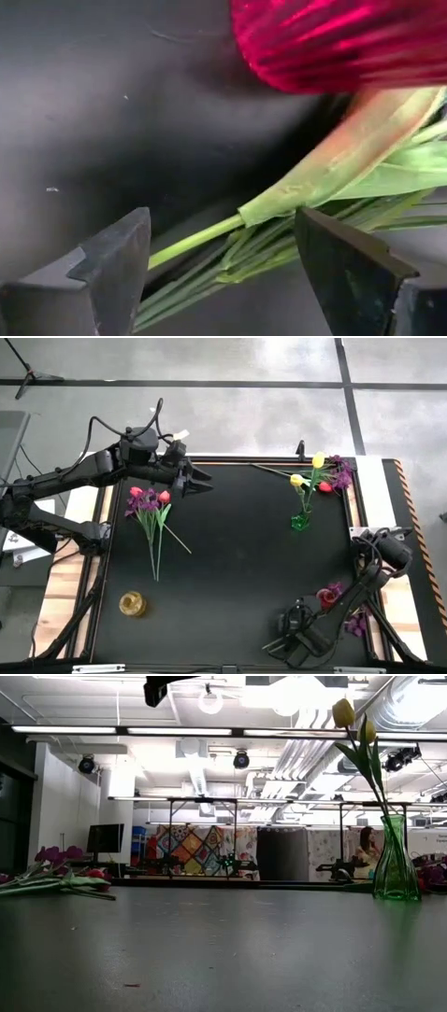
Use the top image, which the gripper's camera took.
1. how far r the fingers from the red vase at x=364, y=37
6.9 centimetres.
